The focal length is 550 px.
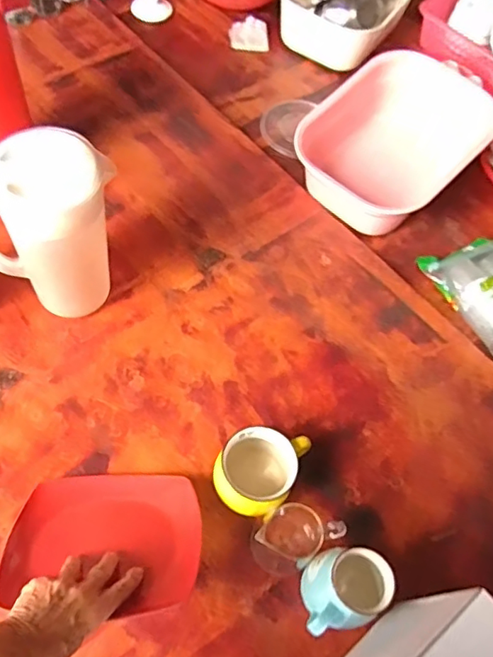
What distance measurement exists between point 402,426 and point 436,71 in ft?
1.95

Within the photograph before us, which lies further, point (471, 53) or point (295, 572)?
point (471, 53)

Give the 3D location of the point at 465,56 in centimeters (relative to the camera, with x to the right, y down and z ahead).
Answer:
(42.8, -53.3, 119.4)

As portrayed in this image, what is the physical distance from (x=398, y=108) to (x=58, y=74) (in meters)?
0.62

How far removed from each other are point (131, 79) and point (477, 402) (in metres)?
0.84

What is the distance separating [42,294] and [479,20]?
1058 millimetres

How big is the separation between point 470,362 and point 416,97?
0.45 metres

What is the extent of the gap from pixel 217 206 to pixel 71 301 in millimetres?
306

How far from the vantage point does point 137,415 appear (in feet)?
2.38

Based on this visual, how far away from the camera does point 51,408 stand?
71.7cm

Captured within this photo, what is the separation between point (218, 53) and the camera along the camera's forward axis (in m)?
1.18

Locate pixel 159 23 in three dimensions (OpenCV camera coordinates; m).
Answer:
(-0.186, -0.631, 1.208)

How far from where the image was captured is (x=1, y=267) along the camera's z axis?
71.0 centimetres

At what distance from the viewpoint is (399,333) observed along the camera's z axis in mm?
851

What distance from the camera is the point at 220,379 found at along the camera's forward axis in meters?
0.77

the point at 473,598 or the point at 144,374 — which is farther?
the point at 144,374

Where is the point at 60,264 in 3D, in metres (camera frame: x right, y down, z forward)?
(-0.238, -0.081, 0.699)

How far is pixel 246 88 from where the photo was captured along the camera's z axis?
1125 millimetres

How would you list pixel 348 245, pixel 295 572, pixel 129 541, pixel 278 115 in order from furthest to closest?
pixel 278 115 → pixel 348 245 → pixel 295 572 → pixel 129 541

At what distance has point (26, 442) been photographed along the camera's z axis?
2.267 ft

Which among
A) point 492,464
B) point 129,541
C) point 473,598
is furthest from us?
point 492,464

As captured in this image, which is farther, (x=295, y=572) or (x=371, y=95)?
(x=371, y=95)

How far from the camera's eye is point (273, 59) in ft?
3.91
